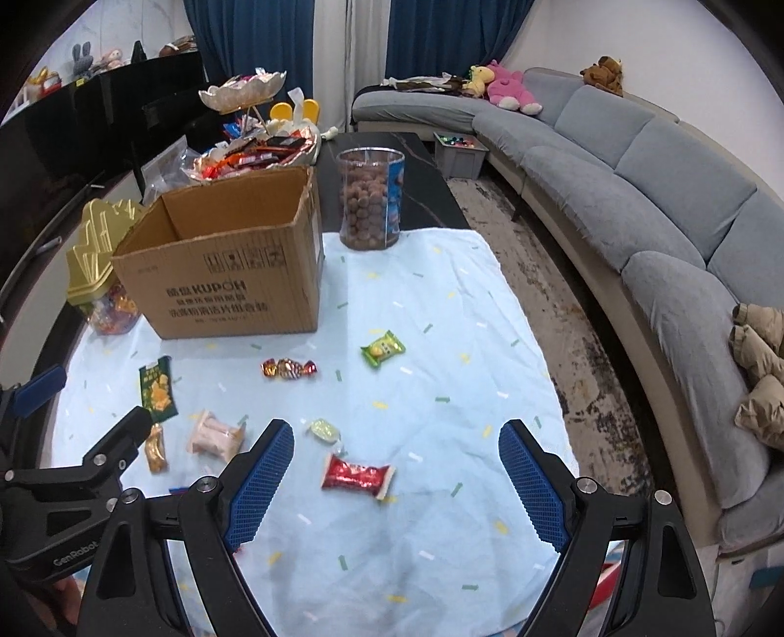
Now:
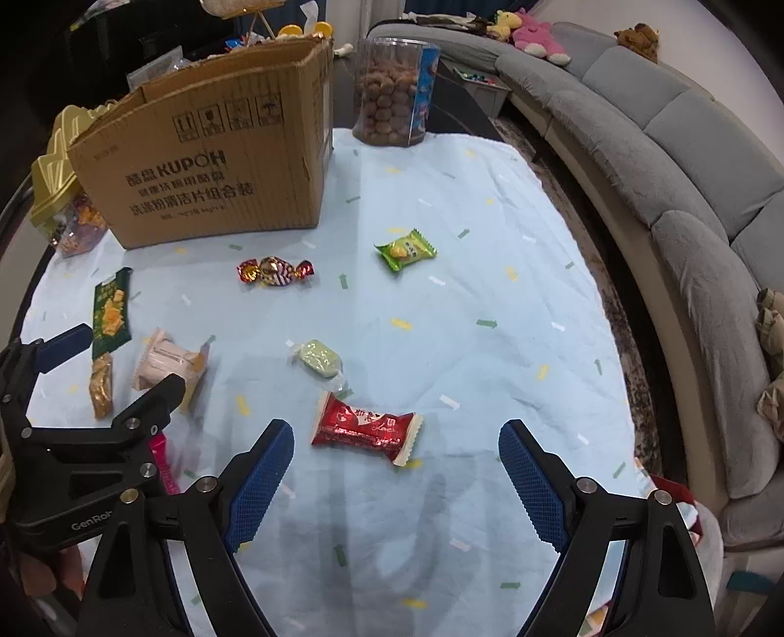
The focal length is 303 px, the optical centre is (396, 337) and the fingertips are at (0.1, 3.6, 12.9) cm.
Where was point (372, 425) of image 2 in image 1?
[360, 473]
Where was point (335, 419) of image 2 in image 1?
[336, 470]
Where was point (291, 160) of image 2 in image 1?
[294, 290]
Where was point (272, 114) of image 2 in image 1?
[277, 260]
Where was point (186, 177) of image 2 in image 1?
[216, 296]
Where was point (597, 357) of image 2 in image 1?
[536, 415]
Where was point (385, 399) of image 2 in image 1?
[370, 457]
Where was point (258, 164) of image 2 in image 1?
[270, 291]
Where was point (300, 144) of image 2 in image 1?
[299, 279]
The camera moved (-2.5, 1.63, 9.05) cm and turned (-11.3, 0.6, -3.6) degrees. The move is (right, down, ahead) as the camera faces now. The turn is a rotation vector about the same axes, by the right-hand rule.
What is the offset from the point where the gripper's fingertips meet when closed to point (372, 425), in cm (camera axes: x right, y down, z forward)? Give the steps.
Match in image 1: (360, 473)
Lens distortion: too large to triangulate
Depth by eye: about 16.4 cm
Right of the camera: about -1.4 cm
Down from the camera: about 4.9 cm
Offset = (right, down, depth) - fingertips = (-1.4, 4.9, 16.4) - (0.1, 3.6, 12.9) = (-1.5, 1.3, 3.5) cm
Between the fingers? no
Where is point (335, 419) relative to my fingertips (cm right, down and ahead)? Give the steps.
Match in image 1: (336, 470)
Lens distortion: too large to triangulate
Depth by eye: about 16.5 cm
Right of the camera: about -3.4 cm
Down from the camera: about 4.6 cm
Offset = (right, down, depth) - fingertips = (-3.4, 4.6, 16.5) - (0.1, 3.6, 12.9) = (-3.5, 1.0, 3.6) cm
Between the fingers? no
